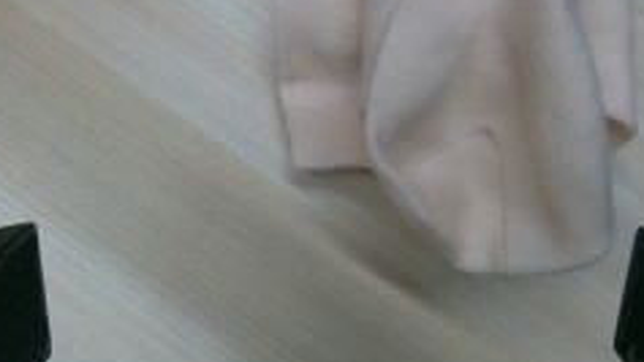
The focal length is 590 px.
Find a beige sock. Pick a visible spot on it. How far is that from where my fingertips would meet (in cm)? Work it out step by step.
Where the fingertips would meet: pixel (325, 240), depth ≈ 11.2 cm
Beige sock: pixel (509, 132), depth ≈ 15.2 cm
Ahead = object depth − fingertip depth = 15.2 − 11.2 = 4.0 cm
Right of the fingertips ≈ 5.1 cm
Down from the fingertips ≈ -2.6 cm
Straight-line distance = √(ahead² + right² + down²) = √(4.0² + 5.1² + (-2.6)²) = 7.0 cm
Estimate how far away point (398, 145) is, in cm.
15.9
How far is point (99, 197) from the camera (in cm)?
16.0
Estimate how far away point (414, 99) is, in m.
0.156
